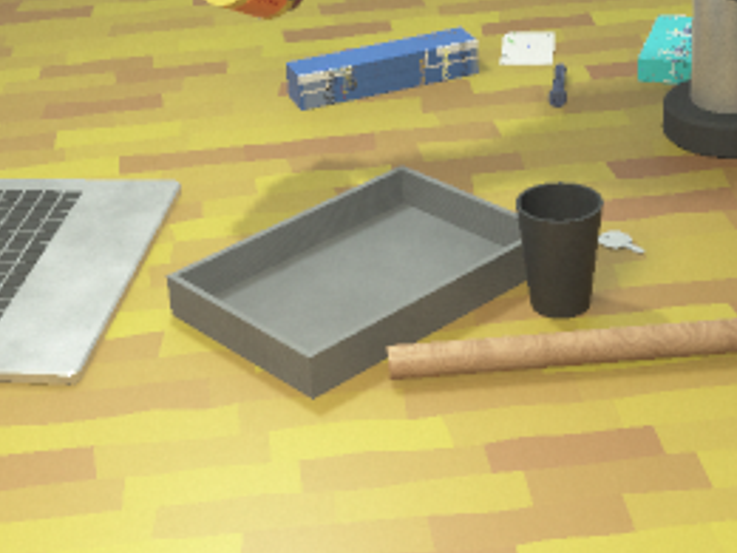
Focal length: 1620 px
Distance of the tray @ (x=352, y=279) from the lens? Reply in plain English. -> Roughly 1.32 m from the viewpoint.
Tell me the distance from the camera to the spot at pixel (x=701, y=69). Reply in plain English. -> Maybe 1.46 m.
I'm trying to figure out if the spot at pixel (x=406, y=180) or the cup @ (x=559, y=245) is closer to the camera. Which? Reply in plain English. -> The cup @ (x=559, y=245) is closer to the camera.
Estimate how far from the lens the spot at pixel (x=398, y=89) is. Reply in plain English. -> That's 1.64 m.
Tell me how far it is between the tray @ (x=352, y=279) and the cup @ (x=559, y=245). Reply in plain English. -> My estimate is 0.19 m.
